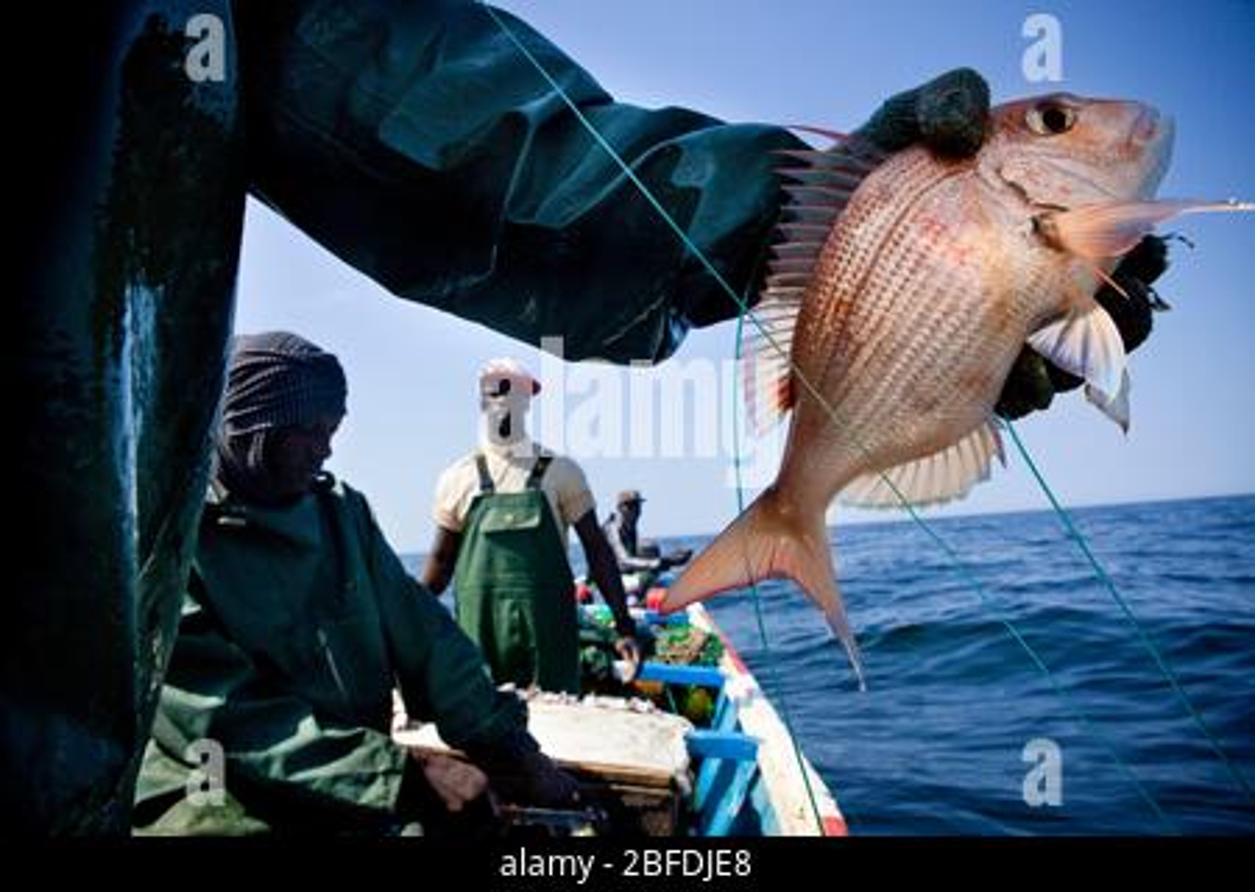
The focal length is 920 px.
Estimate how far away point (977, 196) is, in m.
0.90
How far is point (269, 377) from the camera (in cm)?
170.2
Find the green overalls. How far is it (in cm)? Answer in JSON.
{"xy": [520, 586], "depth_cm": 274.4}
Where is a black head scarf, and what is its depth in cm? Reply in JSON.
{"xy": [271, 405], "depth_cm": 169.4}
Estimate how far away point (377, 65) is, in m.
0.95
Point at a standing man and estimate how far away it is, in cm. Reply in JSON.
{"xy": [520, 544], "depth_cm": 271.2}
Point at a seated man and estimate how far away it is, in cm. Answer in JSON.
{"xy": [313, 639], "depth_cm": 167.7}
